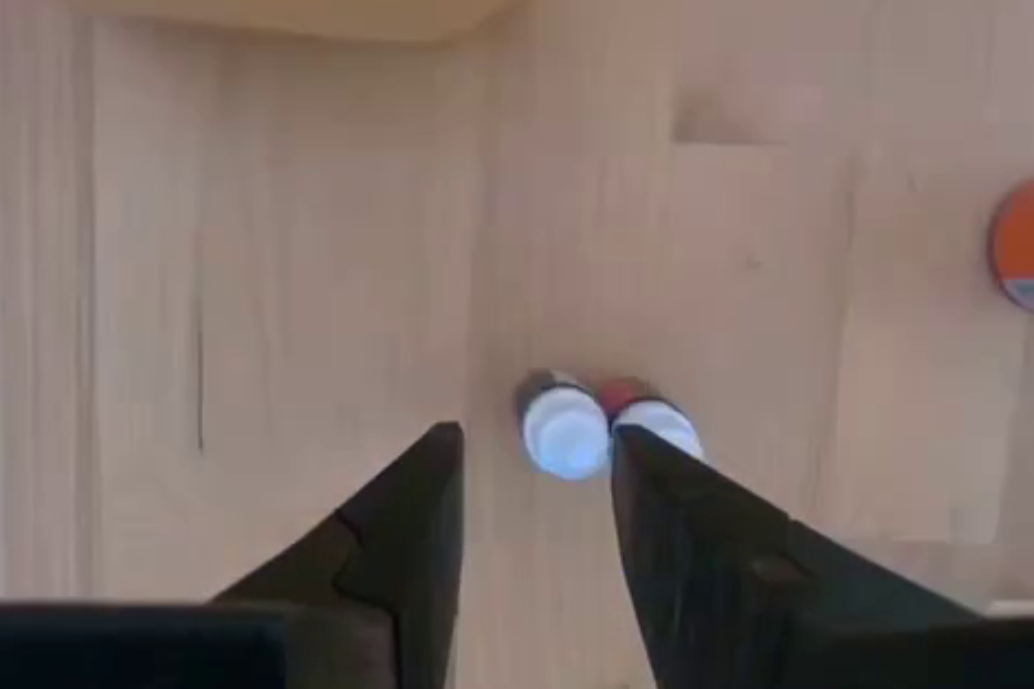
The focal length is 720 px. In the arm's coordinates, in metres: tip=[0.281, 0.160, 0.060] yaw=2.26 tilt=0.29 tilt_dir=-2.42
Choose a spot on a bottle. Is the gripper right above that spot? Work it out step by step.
Bottle: pixel (566, 436)
Going straight down, the gripper lands at: (526, 414)
Gap right in the image ≈ 0.008 m
Gap up in the image ≈ -0.004 m
Image right, in the arm's axes = (cos(yaw), sin(yaw)) = (cos(2.26), sin(2.26)) = (-0.636, 0.772)
Image up, in the arm's axes = (-sin(yaw), cos(yaw)) = (-0.772, -0.636)
Move = gap right × image right + gap up × image up = 0.008 × (-0.636, 0.772) + (-0.004) × (-0.772, -0.636) = (-0.002, 0.009) m
New position = tip + move = (0.281, 0.160) + (-0.002, 0.009) = (0.279, 0.169) m
Distance to move = √((-0.002)² + 0.009²) = 0.009 m
Lined up (within 0.02 m)? 0.009 < 0.02, so yes
